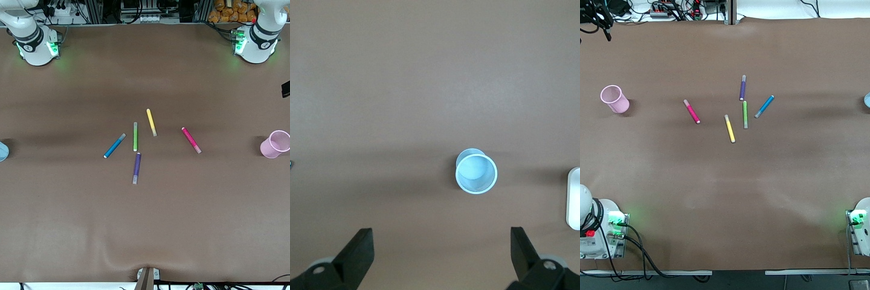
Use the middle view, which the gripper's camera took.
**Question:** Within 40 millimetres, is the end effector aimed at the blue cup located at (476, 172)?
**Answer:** nope

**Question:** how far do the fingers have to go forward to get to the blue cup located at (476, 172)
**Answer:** roughly 418 millimetres

